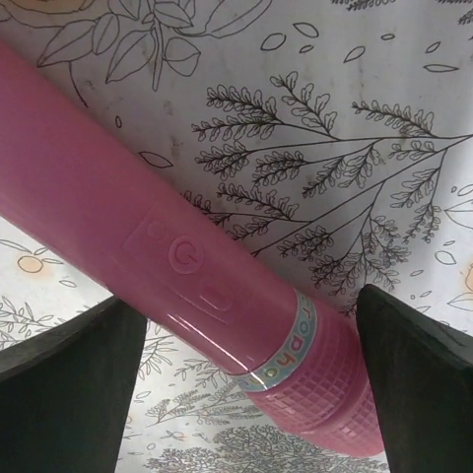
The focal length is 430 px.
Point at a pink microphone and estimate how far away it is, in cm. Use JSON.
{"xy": [128, 227], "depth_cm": 10.4}
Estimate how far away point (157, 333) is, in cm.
17.5
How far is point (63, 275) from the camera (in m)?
0.154
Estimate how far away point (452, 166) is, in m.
0.131
